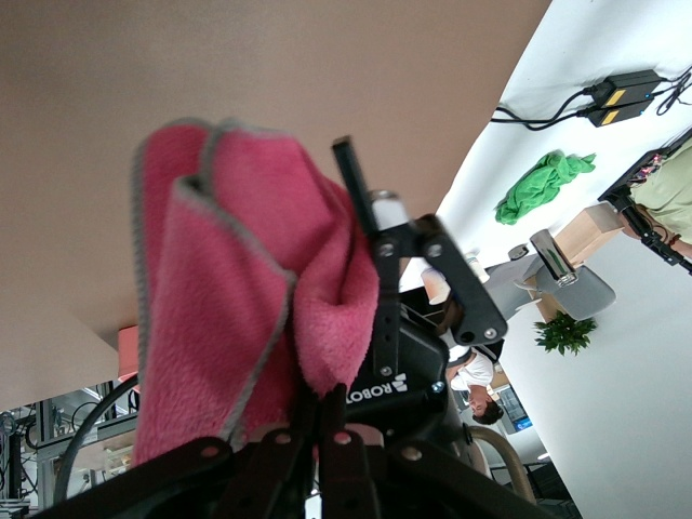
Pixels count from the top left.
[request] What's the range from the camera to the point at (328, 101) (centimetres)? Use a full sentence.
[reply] The distance between the lens and the point at (328, 101) is 51.6 cm.
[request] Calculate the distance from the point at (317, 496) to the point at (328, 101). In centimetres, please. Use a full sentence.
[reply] distance from the point at (317, 496) to the point at (328, 101) is roughly 46.9 cm
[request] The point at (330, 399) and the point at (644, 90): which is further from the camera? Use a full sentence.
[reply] Looking at the point at (330, 399) and the point at (644, 90), the one further back is the point at (644, 90).
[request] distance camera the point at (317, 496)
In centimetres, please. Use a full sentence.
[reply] From where the picture was taken, the point at (317, 496) is about 14.1 cm away.
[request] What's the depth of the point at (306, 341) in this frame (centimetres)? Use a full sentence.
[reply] The image puts the point at (306, 341) at a depth of 14.8 cm.
